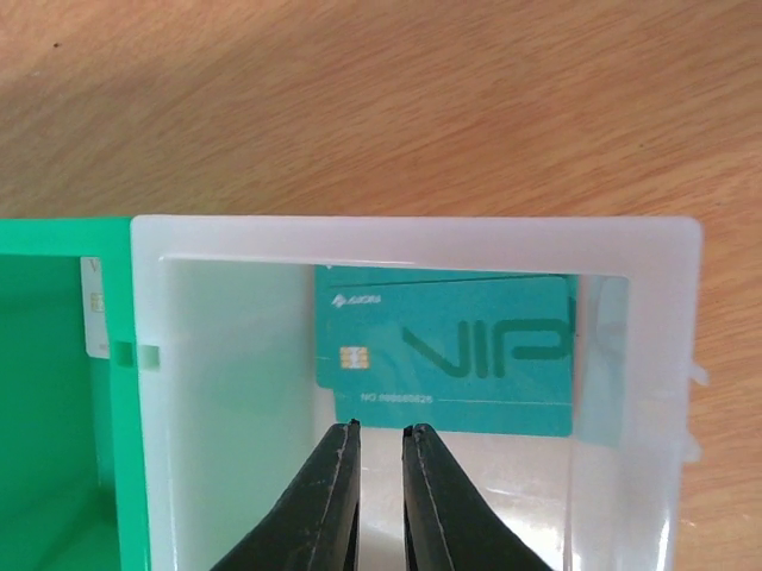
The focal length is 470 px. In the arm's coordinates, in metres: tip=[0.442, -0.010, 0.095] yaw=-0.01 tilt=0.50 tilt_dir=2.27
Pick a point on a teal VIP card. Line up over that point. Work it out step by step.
Teal VIP card: at (458, 351)
Spot straight below the gripper: (452, 361)
Offset right in the picture ≈ 0.002 m
Offset up in the picture ≈ 0.004 m
Picture right, in the arm's axes = (cos(yaw), sin(yaw)) = (cos(-0.01), sin(-0.01)) = (1.000, -0.010)
Picture up, in the arm's axes = (-sin(yaw), cos(yaw)) = (0.010, 1.000)
Move = offset right * picture right + offset up * picture up = 0.002 * (1.000, -0.010) + 0.004 * (0.010, 1.000) = (0.002, 0.004) m
New position = tip + move = (0.442, -0.010) + (0.002, 0.004) = (0.444, -0.006) m
Length of the move = sqrt(0.002^2 + 0.004^2) = 0.004 m
Lined up to begin with (within 0.02 m)? 0.004 < 0.02, so yes
